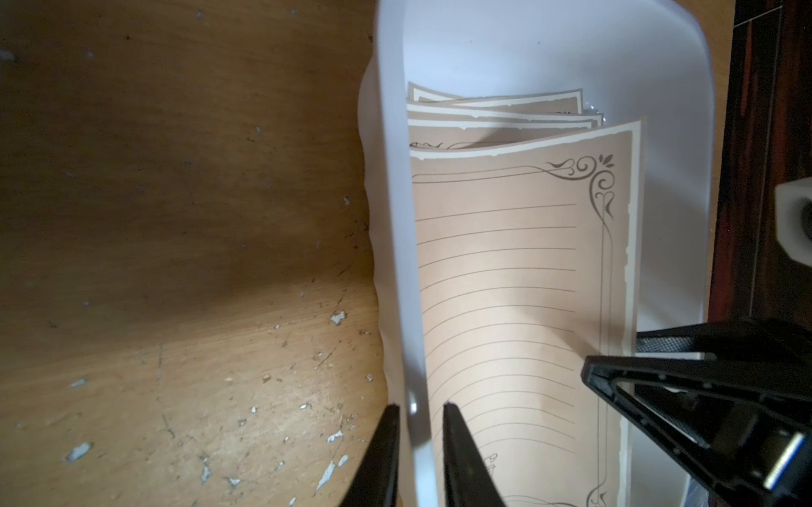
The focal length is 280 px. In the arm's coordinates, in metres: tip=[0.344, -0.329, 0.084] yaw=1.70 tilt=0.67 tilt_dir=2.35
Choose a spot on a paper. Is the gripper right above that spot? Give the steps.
Paper: pixel (528, 224)
Where the gripper would land: (416, 417)
Gap right in the picture: about 0.106 m
Gap up in the picture: about 0.061 m
Picture right, in the arm's axes = (cos(yaw), sin(yaw)) = (cos(1.70), sin(1.70)) = (-0.129, 0.992)
Picture up, in the arm's axes = (-sin(yaw), cos(yaw)) = (-0.992, -0.129)
Move = gap right * picture right + gap up * picture up = 0.106 * (-0.129, 0.992) + 0.061 * (-0.992, -0.129) = (-0.074, 0.097) m
Target = tip + move = (0.344, -0.329) + (-0.074, 0.097) = (0.270, -0.232) m
Distance to move = sqrt((-0.074)^2 + 0.097^2) = 0.122 m
Lined up (within 0.02 m)? 0.122 >= 0.02, so no
